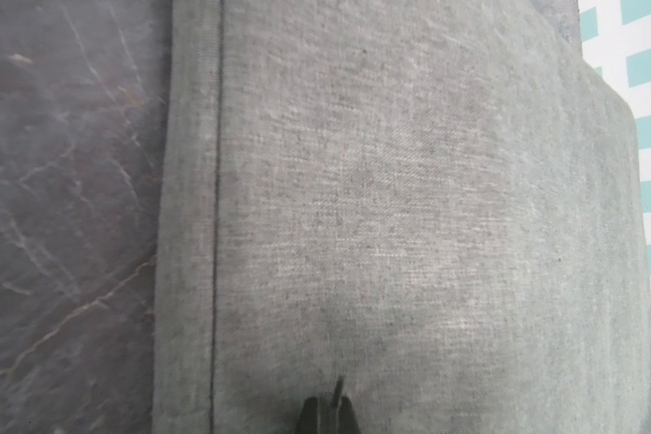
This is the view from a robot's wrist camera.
how far till the fingertips are even with the grey bag seen at (403, 240)
Use cm. Reply in plain English.
Estimated 3.0 cm.
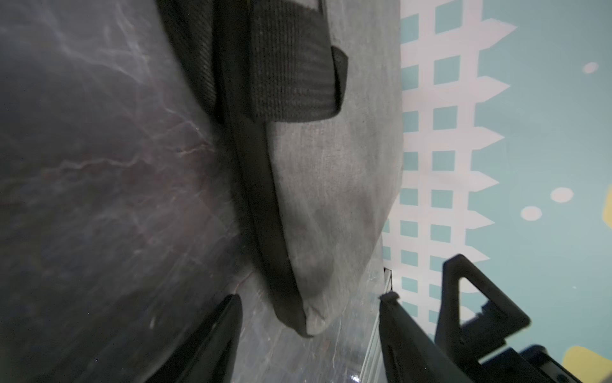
how far till the fingertips are even with the black woven handle strap seen at (298, 68)
Use cm. Reply in plain English.
Estimated 3.2 cm.
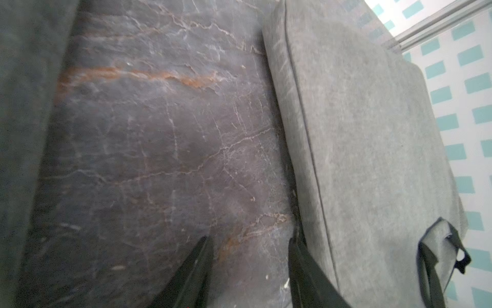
how far till the fingertips are even with the grey bag seen at (375, 180)
Use cm. Reply in plain English.
Estimated 5.6 cm.
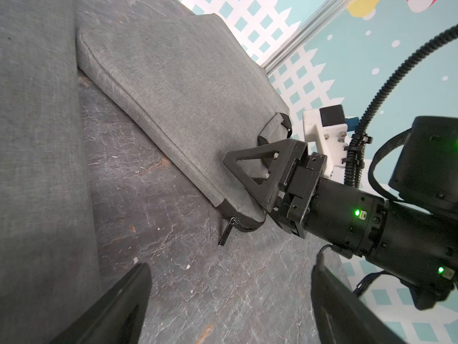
how far till the fingertips are even with the grey bag seen at (177, 71)
Use cm. Reply in plain English.
Estimated 22.1 cm.
